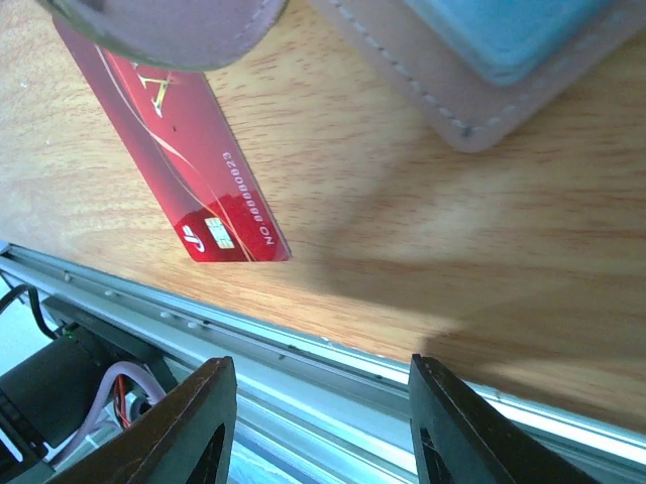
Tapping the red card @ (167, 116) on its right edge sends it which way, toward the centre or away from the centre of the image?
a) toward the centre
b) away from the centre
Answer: b
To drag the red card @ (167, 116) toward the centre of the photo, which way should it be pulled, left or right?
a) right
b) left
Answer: a
